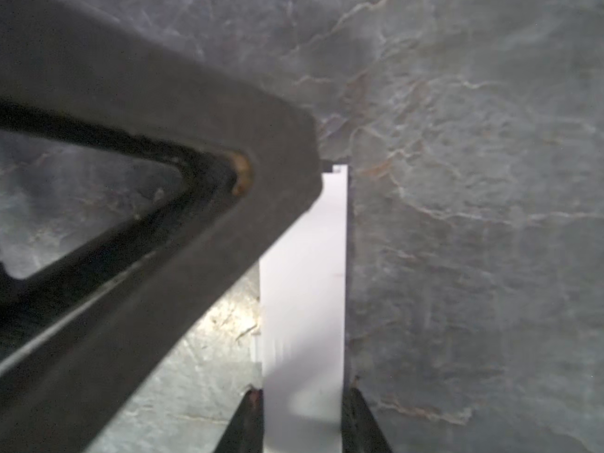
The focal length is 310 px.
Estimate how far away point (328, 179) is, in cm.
8.5
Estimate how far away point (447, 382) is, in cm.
9.2
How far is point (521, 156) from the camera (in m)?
0.081
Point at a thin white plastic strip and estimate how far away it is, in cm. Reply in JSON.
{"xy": [304, 263], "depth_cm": 8.9}
